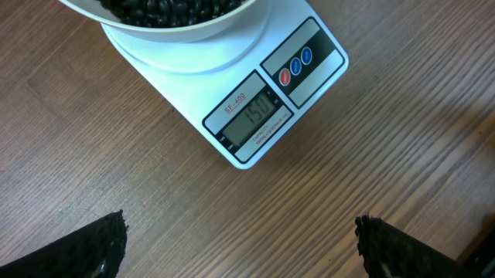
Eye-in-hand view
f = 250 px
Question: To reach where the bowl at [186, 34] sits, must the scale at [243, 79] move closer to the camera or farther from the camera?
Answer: closer

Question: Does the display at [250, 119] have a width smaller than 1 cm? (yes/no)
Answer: no

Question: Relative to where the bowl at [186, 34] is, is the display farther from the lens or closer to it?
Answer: farther

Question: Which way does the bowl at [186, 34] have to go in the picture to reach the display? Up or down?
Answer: down

